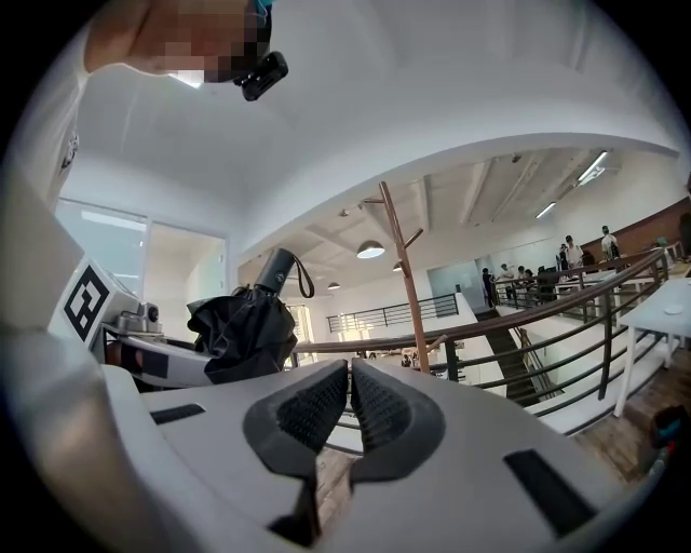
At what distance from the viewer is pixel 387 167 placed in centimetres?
113.1

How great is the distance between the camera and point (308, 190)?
1485 mm

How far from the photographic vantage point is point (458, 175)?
2877mm

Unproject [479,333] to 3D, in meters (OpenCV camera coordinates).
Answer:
(0.800, 0.339, 0.809)

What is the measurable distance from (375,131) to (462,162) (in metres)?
0.789

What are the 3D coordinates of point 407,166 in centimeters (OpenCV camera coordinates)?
(46.0, -87.4, 109.4)

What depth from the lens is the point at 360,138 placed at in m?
1.194

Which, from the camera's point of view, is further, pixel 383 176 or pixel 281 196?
pixel 281 196

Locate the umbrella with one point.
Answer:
(249, 319)

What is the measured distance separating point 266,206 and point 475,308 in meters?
7.208

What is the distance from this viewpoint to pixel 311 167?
1466 mm

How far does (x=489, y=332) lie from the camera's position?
2.567ft

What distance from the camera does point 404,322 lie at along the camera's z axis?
20.772ft

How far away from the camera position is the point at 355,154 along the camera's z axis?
4.032 feet

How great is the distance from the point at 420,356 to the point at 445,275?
6385 mm

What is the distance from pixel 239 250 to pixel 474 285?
23.786 feet

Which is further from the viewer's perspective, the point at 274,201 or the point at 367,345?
the point at 274,201

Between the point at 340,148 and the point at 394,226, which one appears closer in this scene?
the point at 394,226
